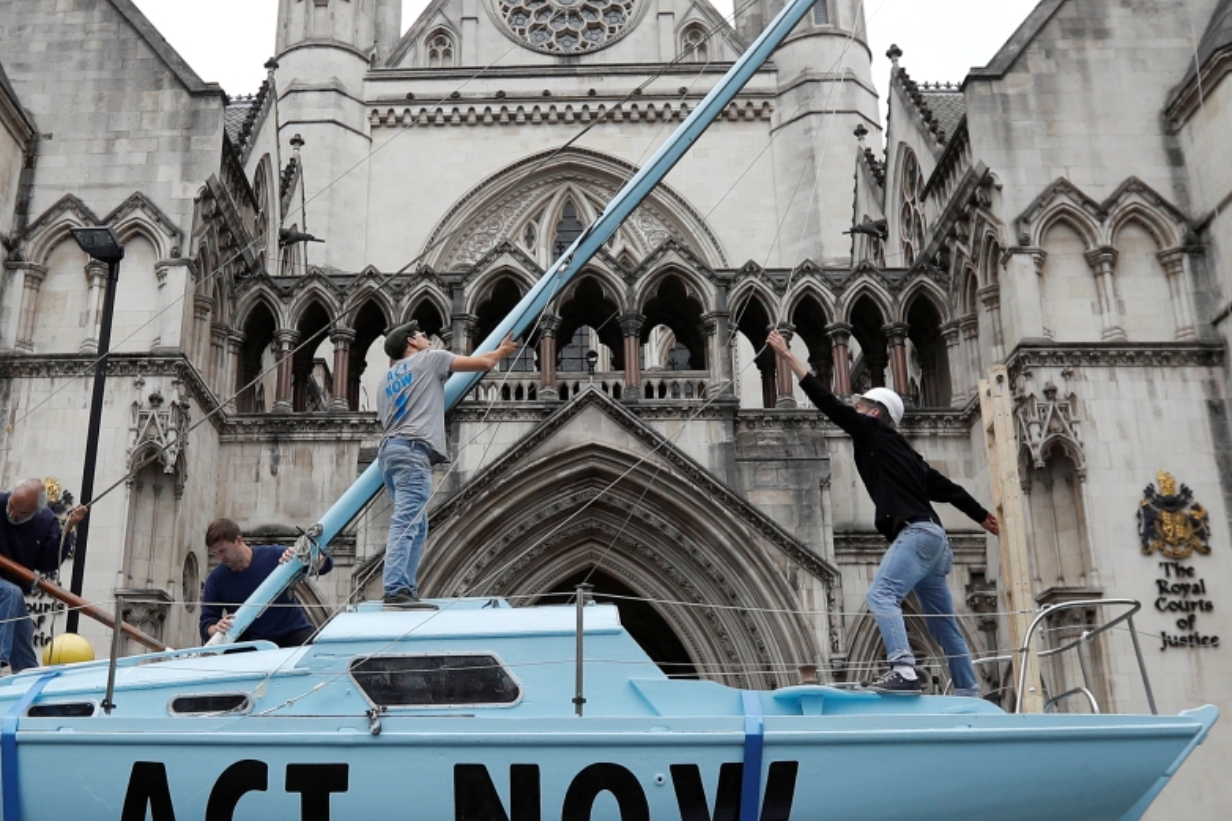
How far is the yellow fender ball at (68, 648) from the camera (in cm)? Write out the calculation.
Edge pixels: (41, 657), (94, 651)
Real size ≈ 38.1 cm
Size in the image = √((94 − 41)² + (657 − 651)²) = 53 px
Focal length ≈ 1340 px
Depth = focal length × real size / size in the image = 1340 × 38.1 / 53 = 963.3 cm
